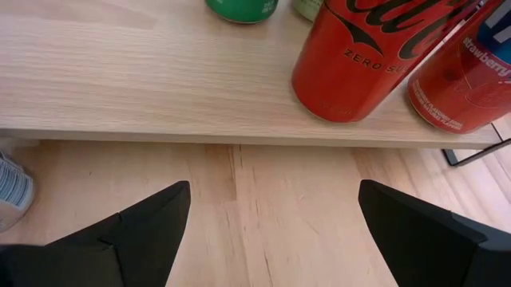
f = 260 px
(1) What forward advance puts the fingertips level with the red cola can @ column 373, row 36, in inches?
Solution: 1.5 inches ahead.
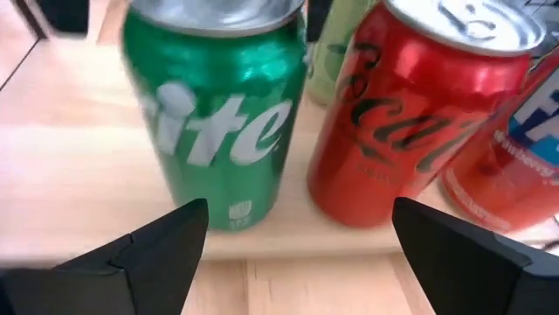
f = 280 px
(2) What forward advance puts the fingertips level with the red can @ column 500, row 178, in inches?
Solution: 2.0 inches ahead.
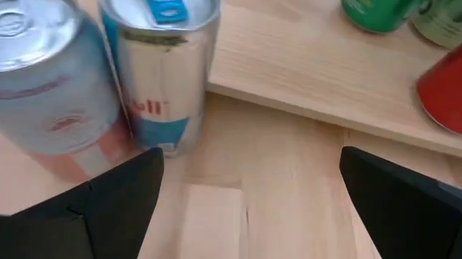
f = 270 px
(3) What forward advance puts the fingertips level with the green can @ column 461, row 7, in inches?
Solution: 6.4 inches ahead.
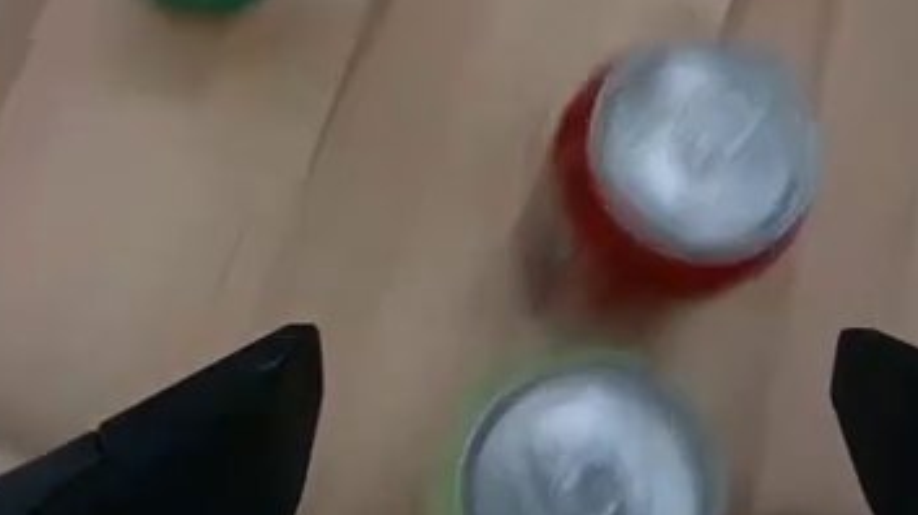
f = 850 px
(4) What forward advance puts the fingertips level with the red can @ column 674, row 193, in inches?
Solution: 3.4 inches ahead.
